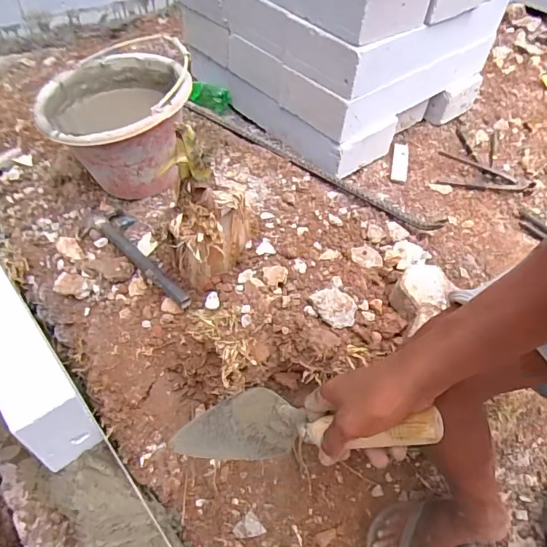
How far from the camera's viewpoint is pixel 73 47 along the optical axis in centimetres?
210.3

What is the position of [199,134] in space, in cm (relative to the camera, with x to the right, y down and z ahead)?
(-18.3, -34.3, 108.0)

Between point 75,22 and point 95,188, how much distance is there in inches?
63.28

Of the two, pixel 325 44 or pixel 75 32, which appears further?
pixel 75 32

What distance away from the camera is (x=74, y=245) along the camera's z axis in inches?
34.26

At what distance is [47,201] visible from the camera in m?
0.952

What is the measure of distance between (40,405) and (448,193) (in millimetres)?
957

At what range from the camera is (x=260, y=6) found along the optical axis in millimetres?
953

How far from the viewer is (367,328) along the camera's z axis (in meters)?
0.776

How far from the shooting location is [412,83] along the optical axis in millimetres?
1024

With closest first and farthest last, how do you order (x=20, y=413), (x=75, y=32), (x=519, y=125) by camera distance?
(x=20, y=413) → (x=519, y=125) → (x=75, y=32)

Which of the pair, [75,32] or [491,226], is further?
[75,32]

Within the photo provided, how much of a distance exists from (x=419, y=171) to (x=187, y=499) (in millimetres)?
913

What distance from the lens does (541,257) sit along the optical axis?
333mm

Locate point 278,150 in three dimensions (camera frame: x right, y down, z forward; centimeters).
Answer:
(1.2, -29.8, 106.2)

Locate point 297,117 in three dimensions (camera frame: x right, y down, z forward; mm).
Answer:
(55, -364, 1017)

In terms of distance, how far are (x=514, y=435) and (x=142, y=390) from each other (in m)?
0.725

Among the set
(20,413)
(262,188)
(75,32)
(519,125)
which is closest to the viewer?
(20,413)

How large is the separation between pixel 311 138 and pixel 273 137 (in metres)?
0.140

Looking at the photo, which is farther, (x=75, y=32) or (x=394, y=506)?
(x=75, y=32)

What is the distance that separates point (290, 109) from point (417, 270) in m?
0.491

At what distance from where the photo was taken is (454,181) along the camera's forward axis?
1.095 metres

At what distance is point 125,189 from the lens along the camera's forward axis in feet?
2.867
